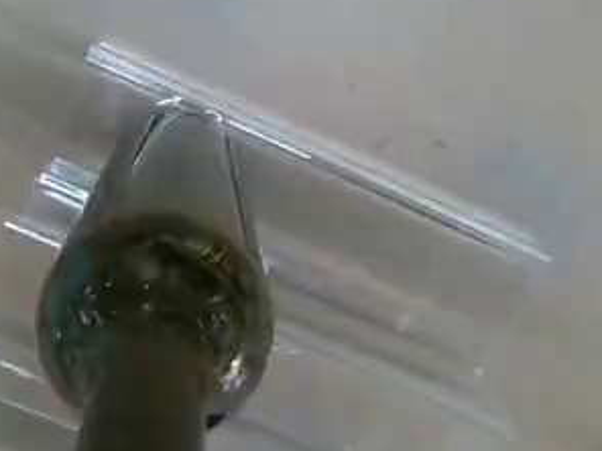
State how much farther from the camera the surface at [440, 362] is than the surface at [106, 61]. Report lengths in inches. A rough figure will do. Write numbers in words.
Three inches.
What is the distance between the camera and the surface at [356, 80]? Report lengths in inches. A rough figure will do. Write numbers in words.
Eighteen inches.
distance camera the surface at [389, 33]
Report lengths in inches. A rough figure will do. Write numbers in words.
Eighteen inches.
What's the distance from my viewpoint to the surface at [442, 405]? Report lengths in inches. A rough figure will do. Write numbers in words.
Twenty-one inches.
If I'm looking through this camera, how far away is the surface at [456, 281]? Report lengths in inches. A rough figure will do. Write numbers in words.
Twenty inches.
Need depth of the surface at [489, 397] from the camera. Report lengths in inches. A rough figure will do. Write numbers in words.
Twenty-one inches.
